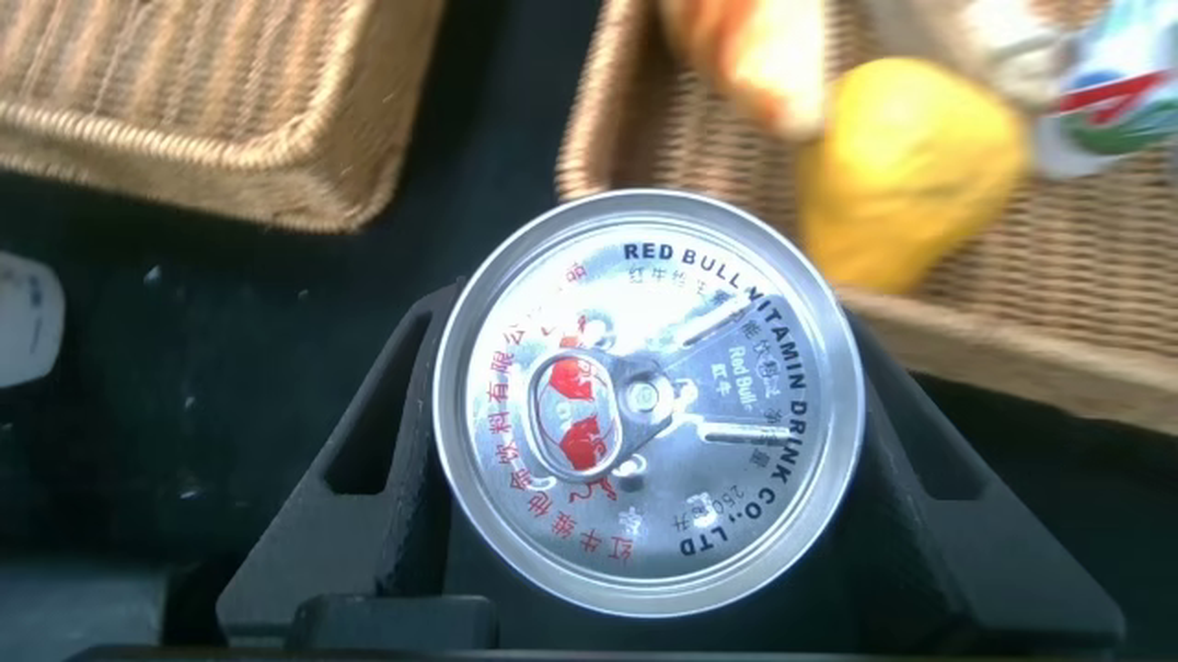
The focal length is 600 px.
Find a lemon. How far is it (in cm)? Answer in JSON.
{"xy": [913, 170], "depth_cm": 18.2}
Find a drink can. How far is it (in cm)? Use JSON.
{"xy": [648, 427], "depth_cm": 9.1}
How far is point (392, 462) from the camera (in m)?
0.090
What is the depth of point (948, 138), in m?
0.180
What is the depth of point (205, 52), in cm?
25.5
